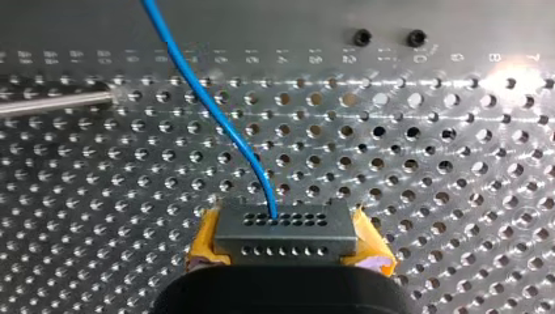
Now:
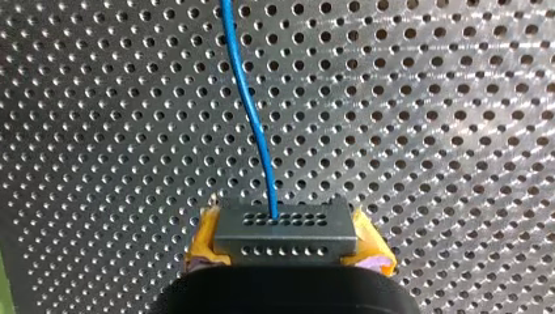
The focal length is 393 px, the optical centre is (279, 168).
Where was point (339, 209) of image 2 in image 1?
on the gripper
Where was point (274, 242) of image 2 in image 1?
moved
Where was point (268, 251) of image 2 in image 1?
moved
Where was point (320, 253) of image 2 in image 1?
moved
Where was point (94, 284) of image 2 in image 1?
out of view
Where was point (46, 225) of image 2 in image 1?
out of view
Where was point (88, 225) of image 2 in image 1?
out of view
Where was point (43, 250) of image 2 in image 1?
out of view
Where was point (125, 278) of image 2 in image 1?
out of view
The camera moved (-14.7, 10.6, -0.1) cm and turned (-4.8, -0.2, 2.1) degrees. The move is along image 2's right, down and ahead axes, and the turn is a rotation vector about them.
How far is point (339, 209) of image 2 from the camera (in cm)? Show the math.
Match in image 1: it moves with the camera, so can't triangulate
Estimated depth ≈ 12.1 cm
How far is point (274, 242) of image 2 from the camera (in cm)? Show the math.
Match in image 1: it moved, so can't triangulate
Estimated depth ≈ 11.2 cm
